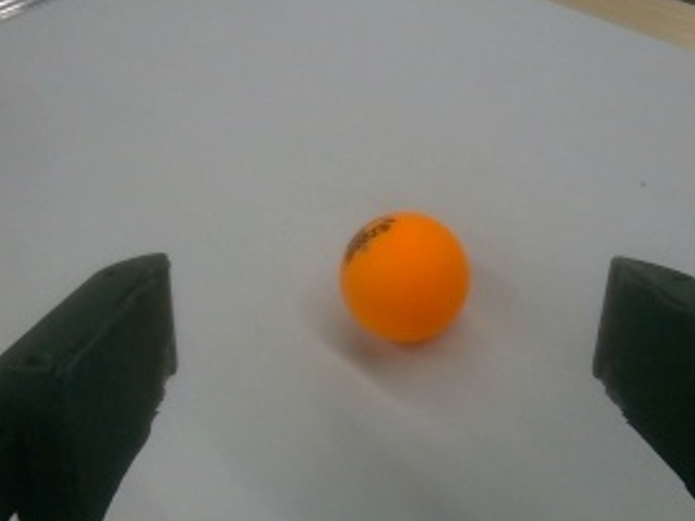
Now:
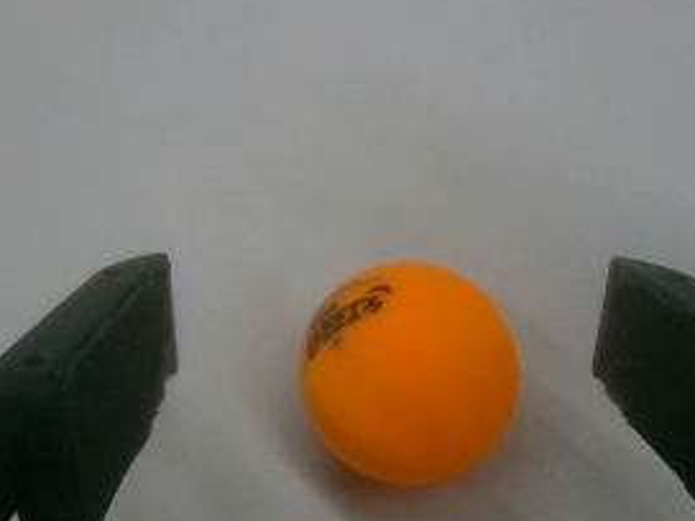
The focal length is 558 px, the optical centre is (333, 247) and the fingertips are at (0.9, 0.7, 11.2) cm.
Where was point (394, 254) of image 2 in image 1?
[399, 209]
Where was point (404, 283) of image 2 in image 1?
[406, 221]
